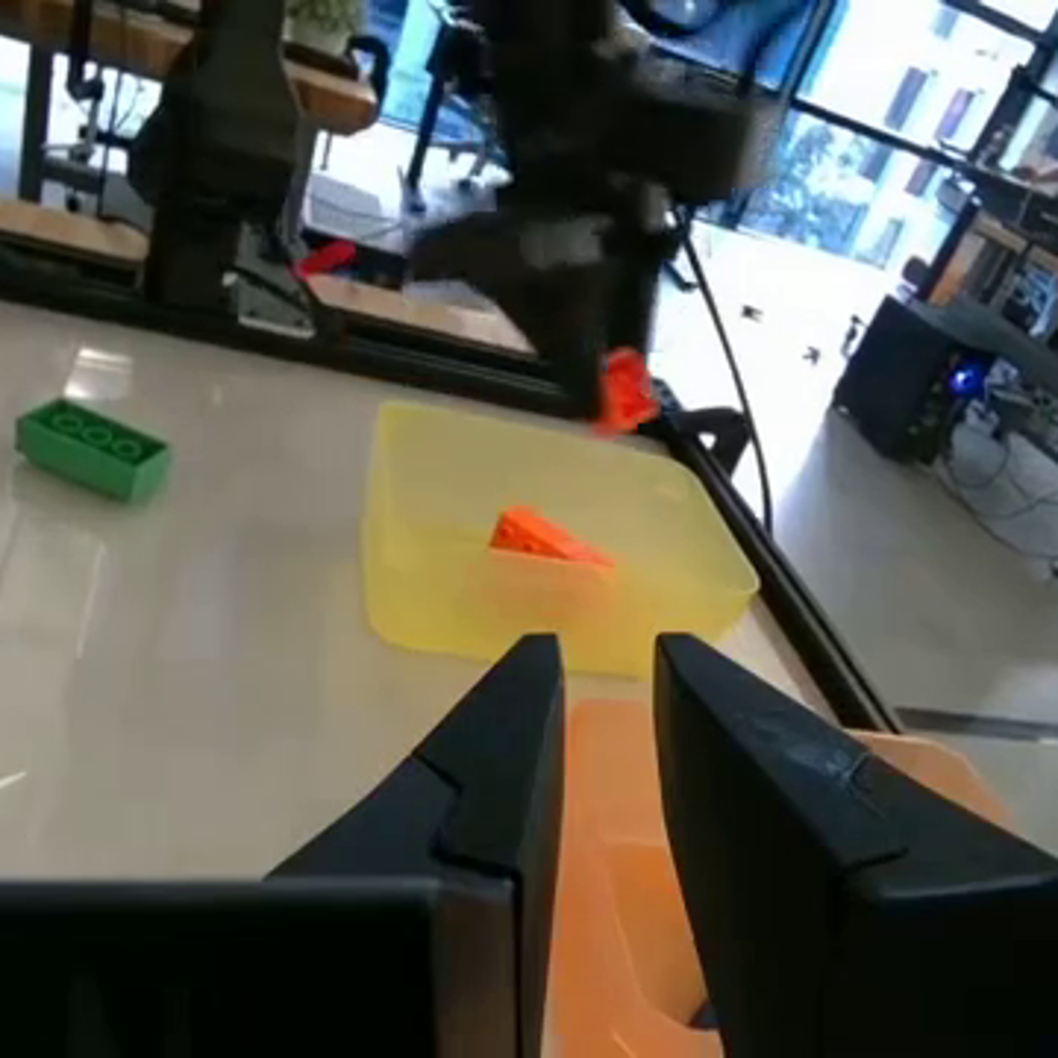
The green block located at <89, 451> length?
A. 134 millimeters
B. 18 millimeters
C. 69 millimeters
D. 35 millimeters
C.
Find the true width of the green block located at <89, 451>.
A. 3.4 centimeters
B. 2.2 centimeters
A.
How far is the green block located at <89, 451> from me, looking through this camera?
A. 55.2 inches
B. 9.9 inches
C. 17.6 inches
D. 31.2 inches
C.
